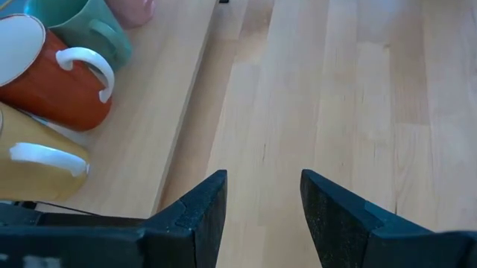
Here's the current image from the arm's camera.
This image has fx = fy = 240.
What's the approach-axis offset to the green mug seen at (80, 19) from the fingertips? Report lengths in centimeters. A rough figure will do. Reply in plain English.
=> The gripper's remaining advance to be level with the green mug seen at (80, 19) is 20cm.
Could you estimate how far the handle seen at (68, 55) is from the fingertips of the gripper? Report lengths in centimeters. A rough figure will do. Reply in plain English.
=> Measured from the fingertips, the handle seen at (68, 55) is 25cm away.
gripper to the green mug seen at (80, 19): go left or go right? Reply in plain English.
=> To grasp the green mug seen at (80, 19), the jaws have to slide left.
Should the gripper go up or down in the onboard camera view so it's aimed squarely at the green mug seen at (80, 19)? Reply in plain English.
=> For the jaws to point directly at the green mug seen at (80, 19), the camera frame direction is up.
